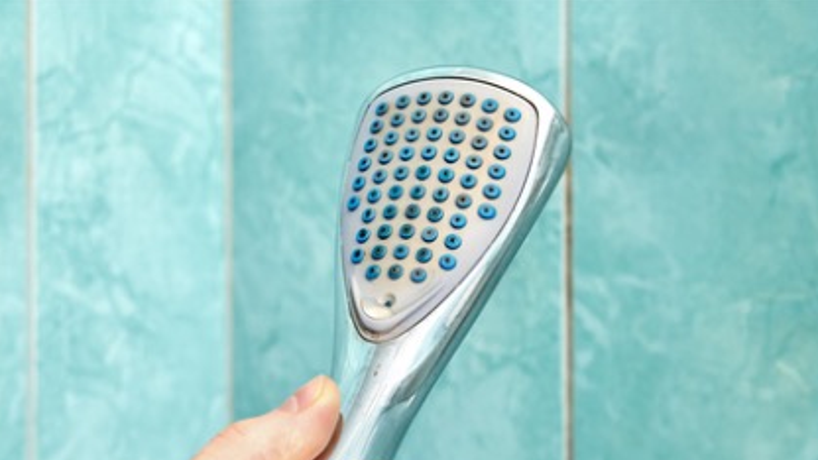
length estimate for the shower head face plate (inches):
3
